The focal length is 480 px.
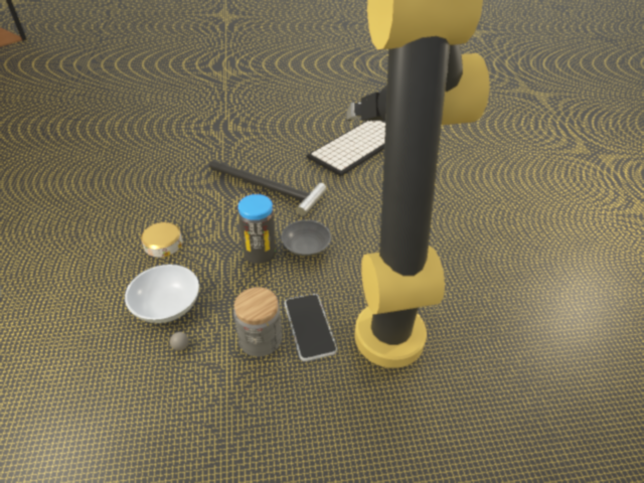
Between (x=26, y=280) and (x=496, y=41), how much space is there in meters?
1.945

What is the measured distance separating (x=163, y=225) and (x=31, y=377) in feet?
1.306

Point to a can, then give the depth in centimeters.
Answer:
(161, 239), 105.0 centimeters

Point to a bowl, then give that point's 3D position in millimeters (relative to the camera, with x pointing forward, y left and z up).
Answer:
(162, 293), at (980, 328, -107)

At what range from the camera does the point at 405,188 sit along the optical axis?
674 millimetres

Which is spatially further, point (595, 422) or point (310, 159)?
point (310, 159)

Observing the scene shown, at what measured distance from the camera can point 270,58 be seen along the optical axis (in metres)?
1.847

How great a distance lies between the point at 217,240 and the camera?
110.2 centimetres

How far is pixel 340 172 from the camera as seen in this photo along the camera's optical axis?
4.221ft

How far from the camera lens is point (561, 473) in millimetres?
742

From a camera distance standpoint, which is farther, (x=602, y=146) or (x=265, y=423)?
(x=602, y=146)

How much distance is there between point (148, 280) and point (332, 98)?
0.947m

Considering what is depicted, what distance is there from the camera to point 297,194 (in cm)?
120.2

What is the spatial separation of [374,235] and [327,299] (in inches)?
8.89

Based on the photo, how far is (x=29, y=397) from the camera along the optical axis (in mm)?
812

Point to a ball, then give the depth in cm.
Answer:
(179, 341), 86.6 cm

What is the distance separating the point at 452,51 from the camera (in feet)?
2.024

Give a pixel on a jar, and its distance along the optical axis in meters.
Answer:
(258, 321), 0.808 meters

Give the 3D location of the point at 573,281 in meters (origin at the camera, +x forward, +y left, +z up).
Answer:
(1.036, -0.546, -0.086)

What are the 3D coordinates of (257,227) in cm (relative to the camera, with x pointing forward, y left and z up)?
(97.1, 13.2, 2.8)

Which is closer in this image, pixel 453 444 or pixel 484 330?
pixel 453 444
